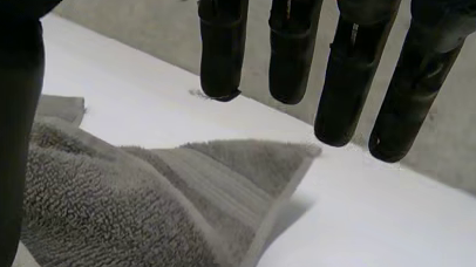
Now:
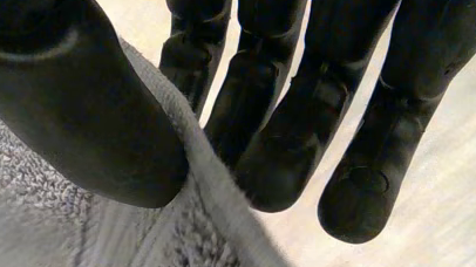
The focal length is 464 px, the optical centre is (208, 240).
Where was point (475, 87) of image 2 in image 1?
out of view
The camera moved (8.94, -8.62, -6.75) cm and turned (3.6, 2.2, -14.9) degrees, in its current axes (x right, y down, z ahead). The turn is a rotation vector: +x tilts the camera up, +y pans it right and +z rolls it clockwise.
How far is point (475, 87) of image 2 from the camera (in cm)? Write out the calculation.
In image 1: out of view, so can't triangulate
Depth ~ 55.3 cm
